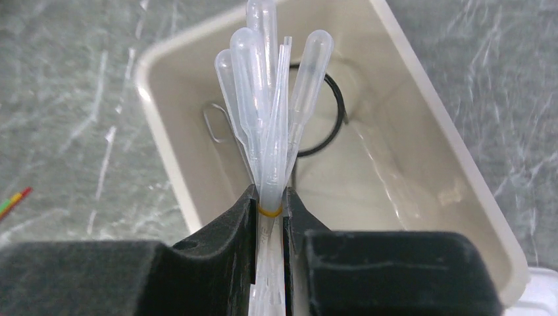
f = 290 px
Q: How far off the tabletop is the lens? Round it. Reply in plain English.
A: It's 0.36 m up.
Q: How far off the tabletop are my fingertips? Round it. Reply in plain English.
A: The tips are 0.21 m up.
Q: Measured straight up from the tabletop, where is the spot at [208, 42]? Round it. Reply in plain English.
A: Its height is 0.14 m.
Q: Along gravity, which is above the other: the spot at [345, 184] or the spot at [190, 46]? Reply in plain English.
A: It's the spot at [190, 46].
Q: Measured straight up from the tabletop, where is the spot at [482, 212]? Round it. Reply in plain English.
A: It's 0.14 m up.
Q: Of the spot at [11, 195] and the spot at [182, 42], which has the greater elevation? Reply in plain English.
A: It's the spot at [182, 42].
